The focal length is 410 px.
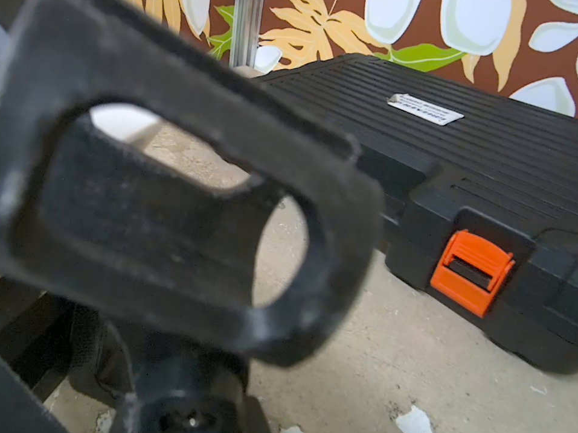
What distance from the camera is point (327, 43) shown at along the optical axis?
68.7 centimetres

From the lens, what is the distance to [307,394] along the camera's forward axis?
0.873 feet

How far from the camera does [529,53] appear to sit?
0.520 metres

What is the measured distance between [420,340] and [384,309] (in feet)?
0.097

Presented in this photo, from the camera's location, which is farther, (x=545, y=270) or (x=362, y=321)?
(x=362, y=321)

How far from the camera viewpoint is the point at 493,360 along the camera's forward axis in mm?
322

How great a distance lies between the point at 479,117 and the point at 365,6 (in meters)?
0.264

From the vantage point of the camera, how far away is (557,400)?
0.308m

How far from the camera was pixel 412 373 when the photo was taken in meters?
0.298

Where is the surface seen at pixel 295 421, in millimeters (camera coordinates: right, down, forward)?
(0, 110, 250)

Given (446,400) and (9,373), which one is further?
(446,400)

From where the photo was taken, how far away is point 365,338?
1.021ft

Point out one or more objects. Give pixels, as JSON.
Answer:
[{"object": "clip", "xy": [163, 207]}]

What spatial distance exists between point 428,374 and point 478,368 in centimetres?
3.6

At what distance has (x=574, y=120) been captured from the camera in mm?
488

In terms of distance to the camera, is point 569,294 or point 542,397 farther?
point 542,397

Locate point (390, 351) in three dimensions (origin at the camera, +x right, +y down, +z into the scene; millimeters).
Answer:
(62, 84, 308)

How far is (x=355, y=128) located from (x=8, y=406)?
353 millimetres
